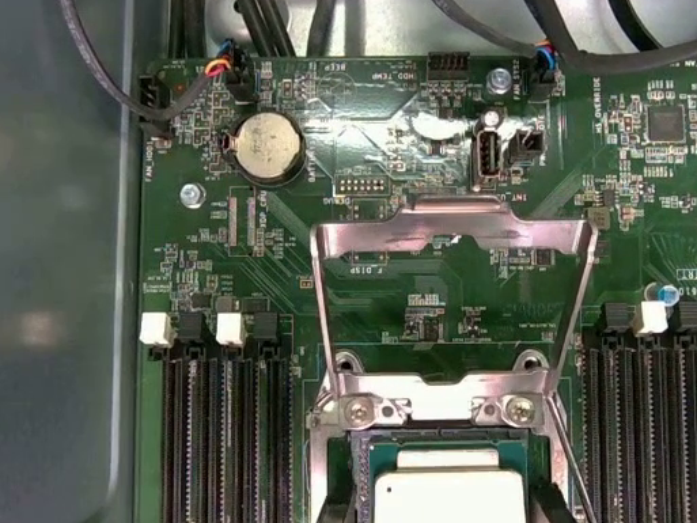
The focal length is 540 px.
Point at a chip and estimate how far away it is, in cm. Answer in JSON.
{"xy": [666, 124], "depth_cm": 16.6}
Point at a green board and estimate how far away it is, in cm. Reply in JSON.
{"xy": [639, 146], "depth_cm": 16.6}
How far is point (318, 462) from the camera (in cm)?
15.7
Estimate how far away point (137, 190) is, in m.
0.164
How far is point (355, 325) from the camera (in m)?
0.162
